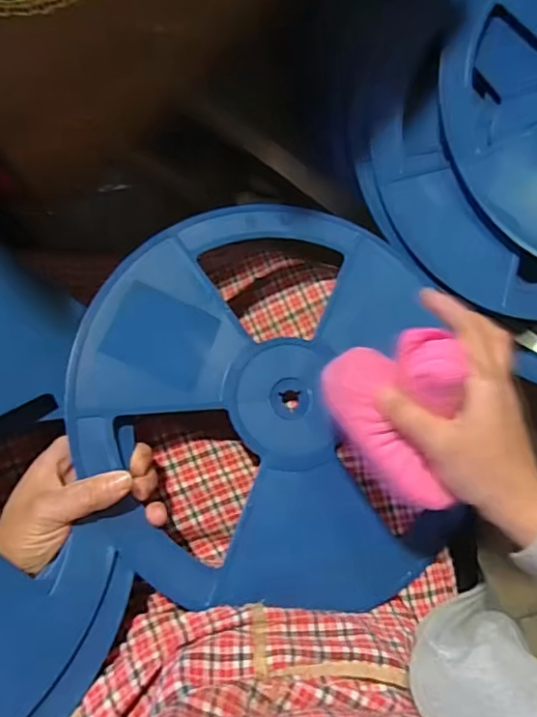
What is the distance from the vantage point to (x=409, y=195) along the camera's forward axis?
0.47m

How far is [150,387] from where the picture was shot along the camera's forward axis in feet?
1.29

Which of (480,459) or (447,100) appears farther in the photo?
(447,100)

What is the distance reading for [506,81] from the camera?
48.5 cm

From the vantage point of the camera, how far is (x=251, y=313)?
502 millimetres

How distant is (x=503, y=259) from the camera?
485 millimetres

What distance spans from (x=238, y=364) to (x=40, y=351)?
141 millimetres

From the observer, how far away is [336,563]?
1.303 feet

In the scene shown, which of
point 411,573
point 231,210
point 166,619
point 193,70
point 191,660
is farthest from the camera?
point 193,70

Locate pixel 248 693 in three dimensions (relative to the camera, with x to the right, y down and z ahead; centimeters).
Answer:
(-1.0, 17.2, 27.8)

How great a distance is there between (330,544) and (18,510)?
216mm

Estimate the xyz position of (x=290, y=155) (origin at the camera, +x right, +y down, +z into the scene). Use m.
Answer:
(0.022, -0.207, 0.552)

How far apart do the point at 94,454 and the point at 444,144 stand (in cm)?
38.7

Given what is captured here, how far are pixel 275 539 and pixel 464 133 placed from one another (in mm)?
378

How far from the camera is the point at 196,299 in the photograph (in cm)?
42.0

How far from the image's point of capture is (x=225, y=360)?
414mm

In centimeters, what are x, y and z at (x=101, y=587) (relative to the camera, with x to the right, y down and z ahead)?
(-10.7, 14.7, 34.7)

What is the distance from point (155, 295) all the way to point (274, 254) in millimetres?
159

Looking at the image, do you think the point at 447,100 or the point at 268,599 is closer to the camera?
the point at 268,599

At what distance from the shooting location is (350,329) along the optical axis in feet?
1.45

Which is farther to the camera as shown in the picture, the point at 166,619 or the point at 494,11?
the point at 494,11

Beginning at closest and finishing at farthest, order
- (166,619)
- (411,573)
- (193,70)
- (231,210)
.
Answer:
(166,619), (411,573), (231,210), (193,70)

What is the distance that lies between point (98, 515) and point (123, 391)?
0.280 ft
